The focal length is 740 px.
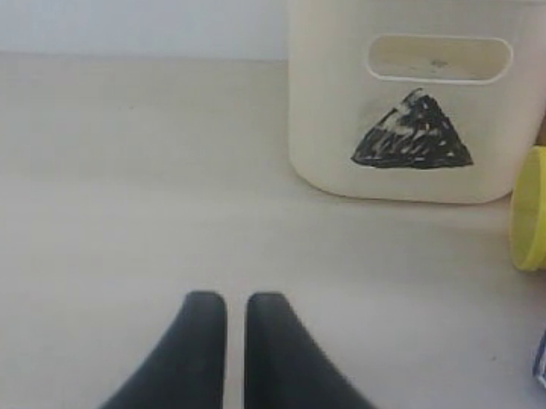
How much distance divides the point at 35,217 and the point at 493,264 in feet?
0.921

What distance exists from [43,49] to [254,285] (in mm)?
373

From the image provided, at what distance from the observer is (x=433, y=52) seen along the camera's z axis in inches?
20.49

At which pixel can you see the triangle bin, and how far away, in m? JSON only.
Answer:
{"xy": [433, 55], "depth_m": 0.520}

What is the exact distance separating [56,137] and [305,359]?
19.46 inches

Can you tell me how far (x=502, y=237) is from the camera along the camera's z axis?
470mm

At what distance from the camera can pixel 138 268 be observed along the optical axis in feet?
1.409

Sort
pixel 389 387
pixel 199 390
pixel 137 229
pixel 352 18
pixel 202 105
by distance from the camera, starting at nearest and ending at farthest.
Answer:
pixel 199 390 → pixel 389 387 → pixel 352 18 → pixel 137 229 → pixel 202 105

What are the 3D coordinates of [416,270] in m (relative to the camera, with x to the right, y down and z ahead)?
(0.083, 0.038, 0.440)

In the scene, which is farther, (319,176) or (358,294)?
(319,176)

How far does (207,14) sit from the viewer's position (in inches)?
26.00

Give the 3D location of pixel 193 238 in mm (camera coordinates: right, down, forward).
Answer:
(-49, 21, 456)

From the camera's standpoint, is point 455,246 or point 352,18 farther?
point 455,246

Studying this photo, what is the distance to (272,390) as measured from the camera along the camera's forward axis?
84mm

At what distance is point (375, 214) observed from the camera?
1.593 ft

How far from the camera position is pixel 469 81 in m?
0.436

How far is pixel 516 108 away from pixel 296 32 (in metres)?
0.139

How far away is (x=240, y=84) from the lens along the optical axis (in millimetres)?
641
